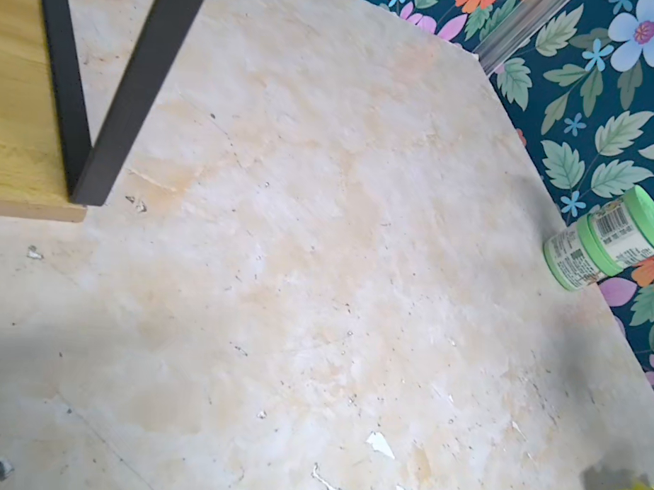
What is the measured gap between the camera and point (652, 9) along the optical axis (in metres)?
0.626

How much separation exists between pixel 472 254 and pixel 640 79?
40.8 centimetres

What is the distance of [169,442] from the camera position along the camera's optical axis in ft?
0.634

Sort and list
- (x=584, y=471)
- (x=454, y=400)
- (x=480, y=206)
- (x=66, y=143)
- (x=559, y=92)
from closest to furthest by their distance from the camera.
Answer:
(x=66, y=143) → (x=454, y=400) → (x=584, y=471) → (x=480, y=206) → (x=559, y=92)

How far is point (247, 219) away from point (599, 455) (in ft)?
1.191

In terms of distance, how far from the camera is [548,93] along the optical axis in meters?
0.728

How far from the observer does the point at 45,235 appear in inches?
8.19

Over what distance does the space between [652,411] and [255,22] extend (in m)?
0.562

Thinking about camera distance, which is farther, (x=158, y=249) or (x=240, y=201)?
(x=240, y=201)

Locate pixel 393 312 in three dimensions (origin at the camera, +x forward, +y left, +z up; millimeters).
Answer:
(323, -45, -46)

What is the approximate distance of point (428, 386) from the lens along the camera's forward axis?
1.006 feet

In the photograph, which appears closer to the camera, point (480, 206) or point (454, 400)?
point (454, 400)

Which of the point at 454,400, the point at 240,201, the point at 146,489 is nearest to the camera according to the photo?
the point at 146,489

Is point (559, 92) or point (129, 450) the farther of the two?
point (559, 92)

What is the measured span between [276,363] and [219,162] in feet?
0.399

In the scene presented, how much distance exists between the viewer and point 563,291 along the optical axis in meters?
0.517

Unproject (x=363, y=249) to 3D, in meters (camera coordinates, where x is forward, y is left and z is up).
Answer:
(0.337, -0.026, -0.005)

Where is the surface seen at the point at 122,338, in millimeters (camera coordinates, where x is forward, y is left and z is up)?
(204, 88, -39)

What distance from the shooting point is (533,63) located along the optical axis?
0.743 metres

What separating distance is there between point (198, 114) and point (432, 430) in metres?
0.236

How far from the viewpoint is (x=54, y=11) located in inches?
10.04

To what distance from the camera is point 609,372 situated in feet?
1.625

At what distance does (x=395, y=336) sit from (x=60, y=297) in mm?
197
